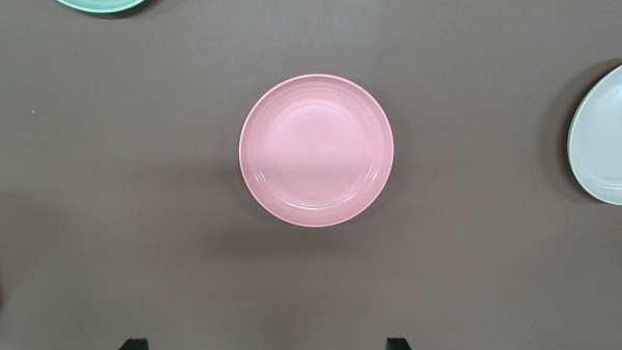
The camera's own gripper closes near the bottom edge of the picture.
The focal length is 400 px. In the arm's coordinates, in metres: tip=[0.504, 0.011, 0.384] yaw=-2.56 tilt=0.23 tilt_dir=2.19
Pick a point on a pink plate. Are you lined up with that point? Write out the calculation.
Pink plate: at (317, 146)
Going straight down, the gripper lands at: (283, 149)
Gap right in the image ≈ 0.045 m
Gap up in the image ≈ 0.004 m
Image right, in the arm's axes = (cos(yaw), sin(yaw)) = (cos(-2.56), sin(-2.56)) = (-0.836, -0.549)
Image up, in the arm's axes = (-sin(yaw), cos(yaw)) = (0.549, -0.836)
Move = gap right * image right + gap up * image up = 0.045 * (-0.836, -0.549) + 0.004 * (0.549, -0.836) = (-0.035, -0.028) m
New position = tip + move = (0.504, 0.011) + (-0.035, -0.028) = (0.469, -0.017) m
Distance to move = sqrt((-0.035)^2 + (-0.028)^2) = 0.045 m
Lined up (within 0.02 m)? 0.045 >= 0.02, so no
